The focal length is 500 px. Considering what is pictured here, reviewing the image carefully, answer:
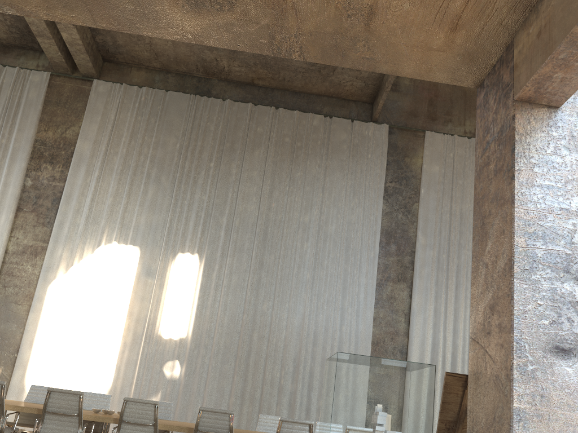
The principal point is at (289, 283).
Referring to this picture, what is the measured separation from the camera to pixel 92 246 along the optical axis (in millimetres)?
11606

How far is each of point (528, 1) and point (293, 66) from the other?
9.79m

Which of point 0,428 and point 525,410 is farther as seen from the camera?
point 0,428

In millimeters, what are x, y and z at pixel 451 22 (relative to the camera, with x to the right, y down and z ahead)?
(1148, -1844, 3497)

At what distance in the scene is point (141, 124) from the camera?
40.7 feet

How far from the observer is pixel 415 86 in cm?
1353

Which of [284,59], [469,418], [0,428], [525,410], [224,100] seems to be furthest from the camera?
[224,100]

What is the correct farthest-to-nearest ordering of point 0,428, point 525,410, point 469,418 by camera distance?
point 0,428
point 469,418
point 525,410

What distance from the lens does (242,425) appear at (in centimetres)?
1081

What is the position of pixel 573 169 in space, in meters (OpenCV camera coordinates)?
(1.90, -0.76, 3.31)

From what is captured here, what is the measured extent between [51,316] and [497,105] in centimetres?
1036

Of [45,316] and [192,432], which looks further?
[45,316]

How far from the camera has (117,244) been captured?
38.1 feet

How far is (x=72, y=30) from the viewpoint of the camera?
36.8ft

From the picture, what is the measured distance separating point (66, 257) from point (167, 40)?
573 cm

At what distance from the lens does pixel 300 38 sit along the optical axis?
3.83 metres

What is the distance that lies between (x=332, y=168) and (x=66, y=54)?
719 centimetres

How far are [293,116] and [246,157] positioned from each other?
5.56ft

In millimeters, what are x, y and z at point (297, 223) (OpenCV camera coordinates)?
(214, -1469, 12137)

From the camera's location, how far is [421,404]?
51294 mm

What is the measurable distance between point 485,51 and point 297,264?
27.2 feet

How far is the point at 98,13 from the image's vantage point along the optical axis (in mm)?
3834

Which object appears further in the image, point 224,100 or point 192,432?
point 224,100
